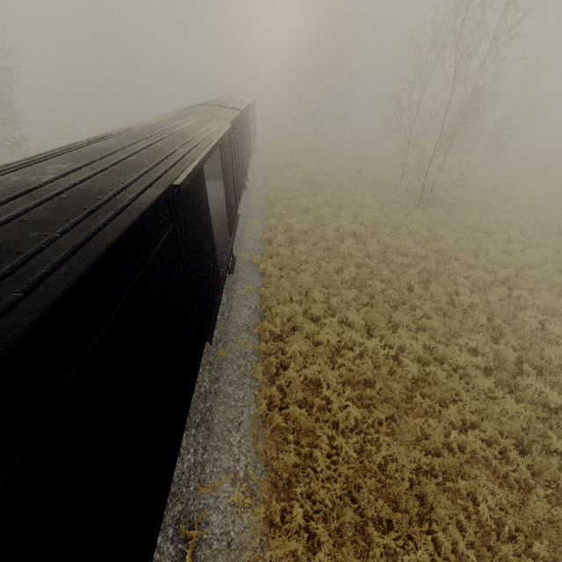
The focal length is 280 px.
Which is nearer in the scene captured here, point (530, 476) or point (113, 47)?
point (530, 476)

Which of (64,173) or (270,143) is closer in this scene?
(64,173)

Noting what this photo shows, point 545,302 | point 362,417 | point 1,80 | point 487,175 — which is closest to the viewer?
point 362,417

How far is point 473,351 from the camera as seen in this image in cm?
863

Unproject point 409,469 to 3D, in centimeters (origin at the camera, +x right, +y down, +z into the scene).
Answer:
(274, 401, 598)

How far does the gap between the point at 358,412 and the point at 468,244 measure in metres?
11.0

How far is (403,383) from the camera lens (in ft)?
24.1

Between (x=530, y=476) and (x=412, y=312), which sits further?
(x=412, y=312)

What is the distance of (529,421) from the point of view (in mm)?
6590

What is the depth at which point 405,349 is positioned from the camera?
864 cm

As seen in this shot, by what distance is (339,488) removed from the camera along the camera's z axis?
17.9 ft

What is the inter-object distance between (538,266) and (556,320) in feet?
12.7

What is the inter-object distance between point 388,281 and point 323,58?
34662 millimetres

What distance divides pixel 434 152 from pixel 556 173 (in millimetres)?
17102

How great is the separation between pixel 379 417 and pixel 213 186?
14.0 m

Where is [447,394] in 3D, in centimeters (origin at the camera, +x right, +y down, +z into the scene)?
(428, 293, 723)

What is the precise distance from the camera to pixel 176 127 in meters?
8.08

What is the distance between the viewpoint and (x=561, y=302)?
9.70 m

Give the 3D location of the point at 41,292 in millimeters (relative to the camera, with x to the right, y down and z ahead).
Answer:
(-1748, 87, 2053)

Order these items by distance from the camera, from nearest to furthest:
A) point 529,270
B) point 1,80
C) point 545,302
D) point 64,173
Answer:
point 64,173
point 545,302
point 529,270
point 1,80

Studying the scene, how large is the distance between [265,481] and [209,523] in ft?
3.95
